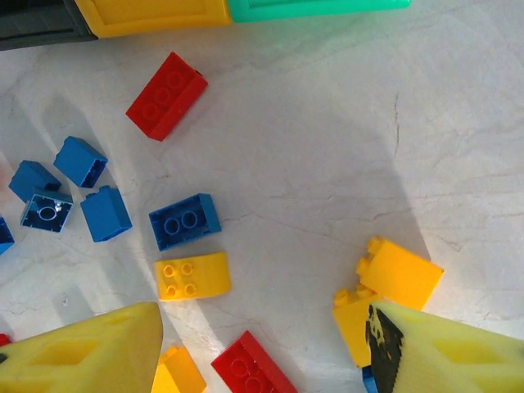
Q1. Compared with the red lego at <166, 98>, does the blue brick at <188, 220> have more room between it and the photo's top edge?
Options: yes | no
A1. yes

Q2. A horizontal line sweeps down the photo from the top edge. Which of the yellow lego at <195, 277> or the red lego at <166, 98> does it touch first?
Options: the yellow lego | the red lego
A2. the red lego

